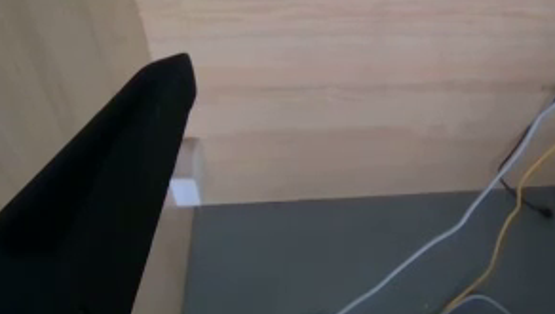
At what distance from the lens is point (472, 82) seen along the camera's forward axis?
986 mm

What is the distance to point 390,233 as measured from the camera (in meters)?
1.198

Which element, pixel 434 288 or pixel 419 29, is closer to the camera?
pixel 419 29

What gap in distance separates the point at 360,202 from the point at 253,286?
0.833 feet

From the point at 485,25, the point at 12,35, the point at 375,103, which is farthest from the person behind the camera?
the point at 375,103

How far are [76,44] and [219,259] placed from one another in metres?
0.636

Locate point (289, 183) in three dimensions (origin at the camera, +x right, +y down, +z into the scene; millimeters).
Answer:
(29, 51, 1190)

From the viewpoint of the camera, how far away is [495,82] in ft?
3.235

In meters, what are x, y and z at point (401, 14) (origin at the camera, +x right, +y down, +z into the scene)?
(0.179, -0.202, 0.874)

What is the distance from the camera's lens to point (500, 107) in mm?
1033

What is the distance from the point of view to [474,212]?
120.6cm

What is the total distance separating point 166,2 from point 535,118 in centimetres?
64.9

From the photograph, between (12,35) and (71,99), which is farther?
(71,99)

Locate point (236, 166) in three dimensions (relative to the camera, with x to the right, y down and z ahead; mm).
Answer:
(-65, 18, 1139)

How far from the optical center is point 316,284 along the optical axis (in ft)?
3.810

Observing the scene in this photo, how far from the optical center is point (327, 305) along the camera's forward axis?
3.740ft

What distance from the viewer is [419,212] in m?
1.213

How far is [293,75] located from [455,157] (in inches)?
14.69

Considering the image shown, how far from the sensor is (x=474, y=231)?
3.884 feet

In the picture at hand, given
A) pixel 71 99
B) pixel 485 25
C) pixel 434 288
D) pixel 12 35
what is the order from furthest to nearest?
pixel 434 288 > pixel 485 25 > pixel 71 99 > pixel 12 35

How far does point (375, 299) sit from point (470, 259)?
0.195 m

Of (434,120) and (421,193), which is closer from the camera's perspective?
(434,120)

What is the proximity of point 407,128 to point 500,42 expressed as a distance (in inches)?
9.12
